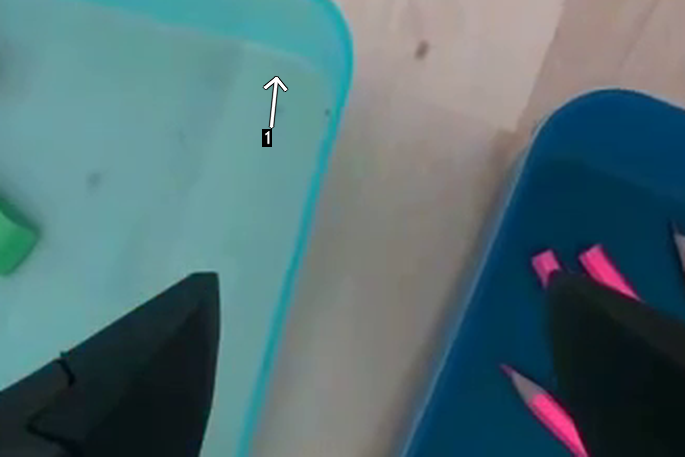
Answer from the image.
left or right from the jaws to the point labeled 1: left
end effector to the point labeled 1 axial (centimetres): 12.7
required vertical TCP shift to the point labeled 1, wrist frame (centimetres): up 1.3
